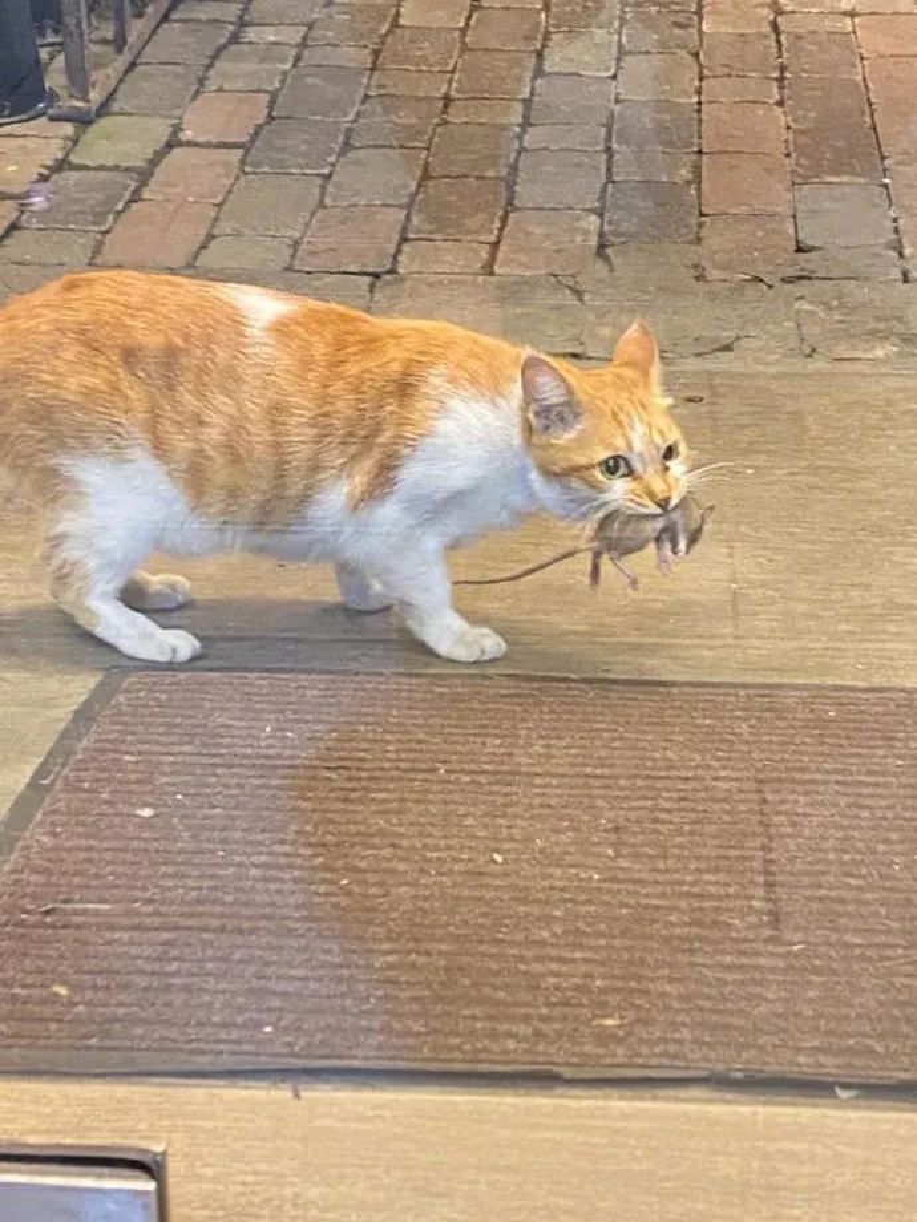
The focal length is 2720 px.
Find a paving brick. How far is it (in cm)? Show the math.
Position in the image: (83, 201)
Edges: (20, 223), (136, 181)
Span in the image = √((136 - 20)² + (223 - 181)²) = 123 px
Actual span ≈ 9.9 cm
Depth = focal length × actual span / span in the image = 2720 × 9.9 / 123 = 218.9 cm
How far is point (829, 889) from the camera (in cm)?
163.0
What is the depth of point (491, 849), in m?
1.66
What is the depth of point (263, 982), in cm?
155.2
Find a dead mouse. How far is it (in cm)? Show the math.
Position in the image: (629, 541)
Edges: (456, 583), (709, 517)
Span in the image = √((709 - 456)² + (583 - 517)²) = 261 px
Actual span ≈ 17.5 cm
Depth = focal length × actual span / span in the image = 2720 × 17.5 / 261 = 182.4 cm
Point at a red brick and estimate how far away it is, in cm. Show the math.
Position in the image: (158, 234)
Edges: (102, 251), (214, 214)
Span in the image = √((214 - 102)² + (251 - 214)²) = 118 px
Actual span ≈ 9.4 cm
Depth = focal length × actual span / span in the image = 2720 × 9.4 / 118 = 216.7 cm
